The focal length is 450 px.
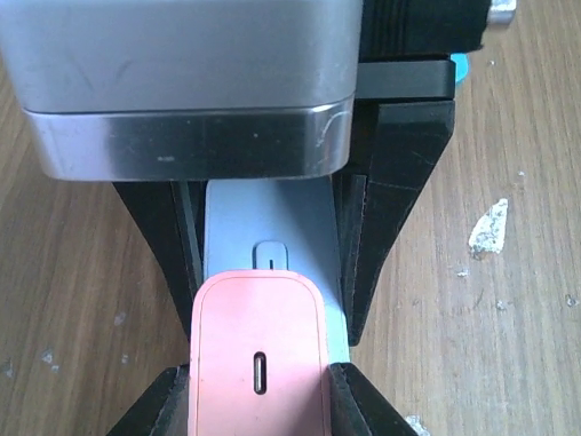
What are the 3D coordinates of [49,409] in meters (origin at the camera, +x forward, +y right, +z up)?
(0.152, -0.086, -0.069)

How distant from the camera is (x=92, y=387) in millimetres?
156

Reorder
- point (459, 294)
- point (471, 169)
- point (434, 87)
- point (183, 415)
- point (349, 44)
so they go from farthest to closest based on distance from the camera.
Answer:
point (471, 169), point (459, 294), point (434, 87), point (183, 415), point (349, 44)

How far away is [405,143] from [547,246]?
0.116m

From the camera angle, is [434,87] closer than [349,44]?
No

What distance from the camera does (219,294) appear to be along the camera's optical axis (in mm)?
92

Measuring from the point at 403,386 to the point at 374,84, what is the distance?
0.113 metres

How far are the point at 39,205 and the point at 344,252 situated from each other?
13.4cm

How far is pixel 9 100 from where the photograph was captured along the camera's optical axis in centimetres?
20.6

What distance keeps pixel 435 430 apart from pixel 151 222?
121 mm

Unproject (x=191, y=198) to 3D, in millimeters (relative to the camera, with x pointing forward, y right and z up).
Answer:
(126, -28, 5)

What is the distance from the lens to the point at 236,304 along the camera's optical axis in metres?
0.091

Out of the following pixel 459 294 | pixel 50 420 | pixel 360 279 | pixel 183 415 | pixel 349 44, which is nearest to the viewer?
pixel 349 44

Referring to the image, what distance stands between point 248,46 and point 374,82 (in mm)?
57

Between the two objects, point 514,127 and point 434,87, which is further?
point 514,127

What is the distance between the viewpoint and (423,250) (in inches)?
7.33

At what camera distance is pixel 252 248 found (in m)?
0.136

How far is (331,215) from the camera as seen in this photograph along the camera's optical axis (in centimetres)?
14.3

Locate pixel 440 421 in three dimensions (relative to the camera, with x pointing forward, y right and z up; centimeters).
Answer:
(15.9, 5.3, -7.2)

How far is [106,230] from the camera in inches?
7.15

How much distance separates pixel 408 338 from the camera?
0.171 metres

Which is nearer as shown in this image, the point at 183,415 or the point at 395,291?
the point at 183,415
